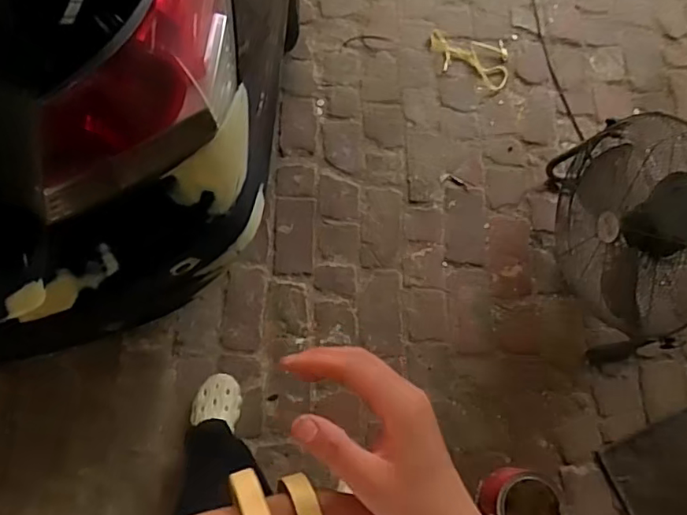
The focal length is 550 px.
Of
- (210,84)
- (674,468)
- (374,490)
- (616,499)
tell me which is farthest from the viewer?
(674,468)

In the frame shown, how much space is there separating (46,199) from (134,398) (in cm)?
85.1

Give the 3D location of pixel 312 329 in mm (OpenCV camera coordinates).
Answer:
(-81, 188, 1442)

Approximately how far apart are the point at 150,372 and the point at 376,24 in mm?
1227

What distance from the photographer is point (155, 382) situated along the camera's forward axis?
1.425 meters

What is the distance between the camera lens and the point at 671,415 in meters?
1.456

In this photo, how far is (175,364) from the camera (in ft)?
4.697

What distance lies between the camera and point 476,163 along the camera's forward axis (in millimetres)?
1596

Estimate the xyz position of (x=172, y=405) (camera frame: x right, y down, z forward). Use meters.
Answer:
(-0.439, 0.378, 1.415)

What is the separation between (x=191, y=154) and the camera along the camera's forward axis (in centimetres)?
76.8

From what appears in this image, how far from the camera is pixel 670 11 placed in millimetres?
1795

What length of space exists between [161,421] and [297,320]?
429 millimetres

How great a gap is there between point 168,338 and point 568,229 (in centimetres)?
109.1

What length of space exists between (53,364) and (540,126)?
1.507m

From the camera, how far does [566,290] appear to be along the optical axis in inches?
58.13

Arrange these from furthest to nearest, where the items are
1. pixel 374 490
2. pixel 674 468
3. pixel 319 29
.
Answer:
pixel 319 29 → pixel 674 468 → pixel 374 490

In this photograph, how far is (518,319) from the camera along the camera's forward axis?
1440 mm

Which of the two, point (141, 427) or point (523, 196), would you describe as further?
point (523, 196)

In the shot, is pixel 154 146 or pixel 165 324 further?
pixel 165 324

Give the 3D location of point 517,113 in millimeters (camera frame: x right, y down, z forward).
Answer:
(521, -431, 1657)

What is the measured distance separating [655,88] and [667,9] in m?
0.351

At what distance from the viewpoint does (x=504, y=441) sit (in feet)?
4.615

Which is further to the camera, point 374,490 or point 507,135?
point 507,135
